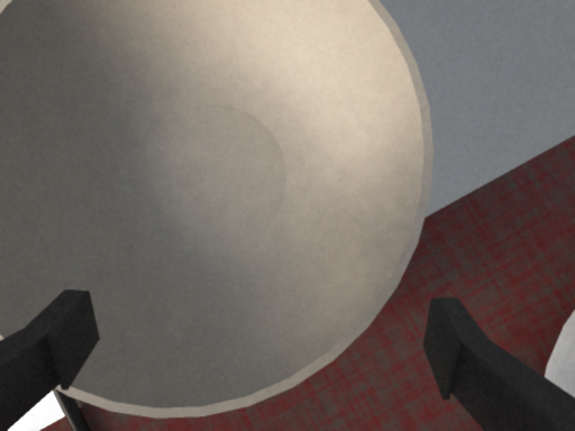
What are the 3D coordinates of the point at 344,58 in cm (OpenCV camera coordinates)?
(2.2, -6.1, 16.9)

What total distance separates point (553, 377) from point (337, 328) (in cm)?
8.6

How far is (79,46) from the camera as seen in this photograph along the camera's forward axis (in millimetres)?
180

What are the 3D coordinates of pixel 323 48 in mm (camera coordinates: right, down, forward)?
(15, -66, 173)

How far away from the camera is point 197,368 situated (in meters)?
0.156

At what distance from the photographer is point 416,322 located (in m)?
0.184

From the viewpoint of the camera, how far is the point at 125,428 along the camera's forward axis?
190mm

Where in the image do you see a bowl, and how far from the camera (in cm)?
(208,188), 19.3 cm

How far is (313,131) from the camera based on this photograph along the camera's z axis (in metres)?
0.188

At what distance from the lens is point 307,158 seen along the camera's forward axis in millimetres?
190

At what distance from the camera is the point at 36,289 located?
0.165 meters

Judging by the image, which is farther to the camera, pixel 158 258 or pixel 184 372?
pixel 158 258

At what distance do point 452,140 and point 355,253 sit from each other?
73mm

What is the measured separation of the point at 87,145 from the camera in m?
0.192

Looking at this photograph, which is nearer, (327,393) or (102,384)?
(102,384)

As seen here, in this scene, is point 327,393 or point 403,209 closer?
point 403,209

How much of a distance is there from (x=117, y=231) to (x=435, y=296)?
0.462 ft
